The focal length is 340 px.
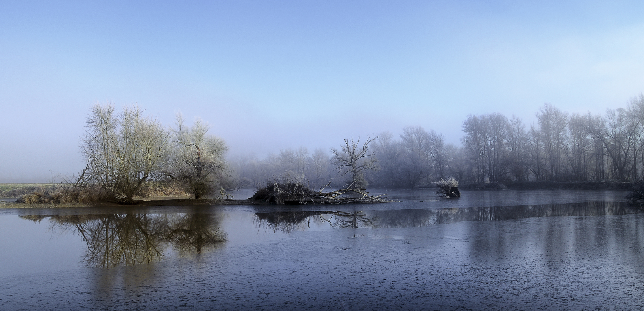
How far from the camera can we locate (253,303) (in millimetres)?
4090

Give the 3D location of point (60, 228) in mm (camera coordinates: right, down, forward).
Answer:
(-8546, 2374, 11102)

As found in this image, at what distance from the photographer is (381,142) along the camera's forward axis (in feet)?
210

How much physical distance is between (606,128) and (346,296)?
51.9m

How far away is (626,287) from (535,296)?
4.83 feet

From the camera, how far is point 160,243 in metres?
8.18

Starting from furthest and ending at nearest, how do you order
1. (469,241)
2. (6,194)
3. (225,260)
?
(6,194)
(469,241)
(225,260)

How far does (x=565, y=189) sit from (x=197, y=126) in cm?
4353

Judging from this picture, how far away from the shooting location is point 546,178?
166ft

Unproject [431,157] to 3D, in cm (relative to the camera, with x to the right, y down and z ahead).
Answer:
(1911, 38, 5938)

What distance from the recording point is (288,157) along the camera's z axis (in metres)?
70.8

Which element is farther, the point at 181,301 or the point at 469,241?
the point at 469,241

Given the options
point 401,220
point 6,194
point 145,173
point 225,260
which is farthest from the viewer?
point 6,194

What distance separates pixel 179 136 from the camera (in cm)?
3916

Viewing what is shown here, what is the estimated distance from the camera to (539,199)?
75.4ft

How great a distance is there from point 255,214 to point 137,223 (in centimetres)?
509

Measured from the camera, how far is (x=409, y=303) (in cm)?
407

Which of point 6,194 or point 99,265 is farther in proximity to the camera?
point 6,194

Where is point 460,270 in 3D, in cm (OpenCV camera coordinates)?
(223, 186, 548)

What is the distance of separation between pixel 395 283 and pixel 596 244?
547 cm

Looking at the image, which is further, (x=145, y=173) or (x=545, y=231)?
(x=145, y=173)

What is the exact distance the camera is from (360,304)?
13.2ft

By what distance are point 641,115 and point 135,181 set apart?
5052 cm
